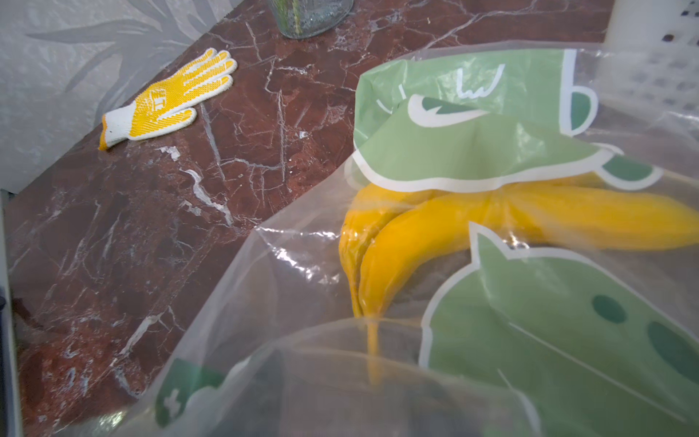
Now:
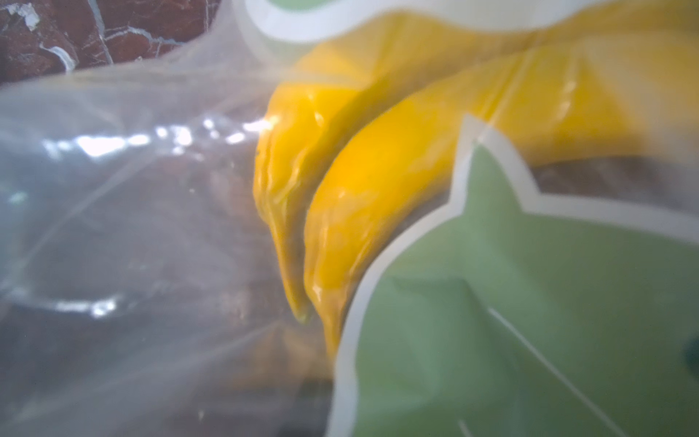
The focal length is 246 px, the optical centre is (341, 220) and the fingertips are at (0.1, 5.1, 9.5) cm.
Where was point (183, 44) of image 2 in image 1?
[268, 167]
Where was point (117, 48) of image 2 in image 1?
[227, 169]
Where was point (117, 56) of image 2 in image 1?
[228, 174]
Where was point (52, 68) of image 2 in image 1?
[187, 181]
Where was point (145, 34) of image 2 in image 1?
[245, 162]
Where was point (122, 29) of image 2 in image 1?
[231, 159]
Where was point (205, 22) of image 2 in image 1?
[281, 155]
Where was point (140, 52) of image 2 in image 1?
[241, 171]
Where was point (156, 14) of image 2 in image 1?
[252, 151]
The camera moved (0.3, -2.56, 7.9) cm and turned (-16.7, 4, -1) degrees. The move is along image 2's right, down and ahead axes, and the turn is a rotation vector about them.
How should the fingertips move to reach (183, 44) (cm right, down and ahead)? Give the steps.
In image 1: (268, 167)
Lens distortion: small
With the camera's turn undone = (268, 167) rotated by (16.7, -4, 1) degrees = (241, 80)
Shift in x = 241 − 183 = 58 px
Pixels from centre = 241 − 341 = -100 px
Depth = (focal length × move right − pixels from centre × move ahead) ÷ shift = (246 × 0.3 − (-100) × 7.9) ÷ 58 = (73.8 − (-790)) ÷ 58 = 863.8 ÷ 58 = 14.9 cm
Right of the camera ≈ -9.6 cm
Down from the camera ≈ -9.9 cm
Offset = (right, down, depth) − fingertips = (-9.6, -9.9, 14.9) − (0.1, 5.1, 9.5) = (-9.7, -15.0, 5.4) cm
Would closing now pinch that exact spot? no
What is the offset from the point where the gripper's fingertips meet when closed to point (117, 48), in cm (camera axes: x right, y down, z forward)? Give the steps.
In image 1: (227, 169)
Lens distortion: small
With the camera's turn undone = (227, 169) rotated by (16.7, -4, 1) degrees = (192, 80)
Shift in x = 192 − 117 = 75 px
Pixels from centre = 192 − 341 = -149 px
Depth = (focal length × move right − pixels from centre × move ahead) ÷ shift = (246 × 0.3 − (-149) × 7.9) ÷ 75 = (73.8 − (-1177.1)) ÷ 75 = 1250.9 ÷ 75 = 16.7 cm
Right of the camera ≈ -15.3 cm
Down from the camera ≈ -10.9 cm
Offset = (right, down, depth) − fingertips = (-15.3, -10.9, 16.7) − (0.1, 5.1, 9.5) = (-15.4, -16.0, 7.2) cm
Would closing now pinch that exact spot? no
